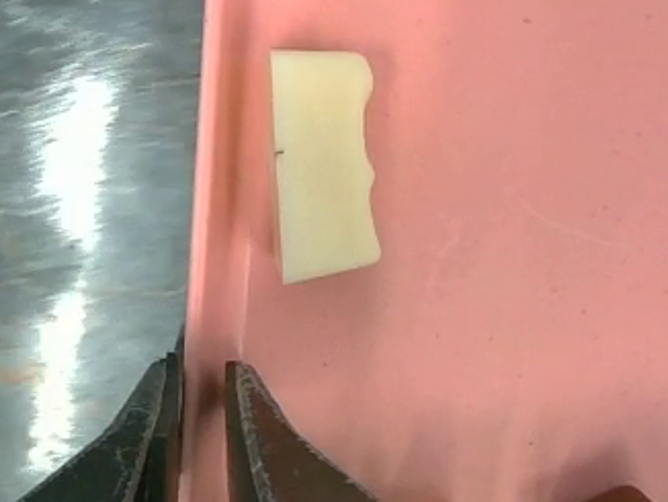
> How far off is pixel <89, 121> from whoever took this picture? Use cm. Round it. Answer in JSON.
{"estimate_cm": 14}
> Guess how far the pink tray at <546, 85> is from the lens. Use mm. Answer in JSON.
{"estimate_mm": 147}
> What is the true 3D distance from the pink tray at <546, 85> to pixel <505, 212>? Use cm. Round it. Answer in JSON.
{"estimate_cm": 2}
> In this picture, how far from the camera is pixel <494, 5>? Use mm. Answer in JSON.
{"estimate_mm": 144}
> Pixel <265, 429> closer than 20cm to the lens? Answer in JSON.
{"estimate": true}
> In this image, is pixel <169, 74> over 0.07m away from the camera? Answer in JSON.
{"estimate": true}
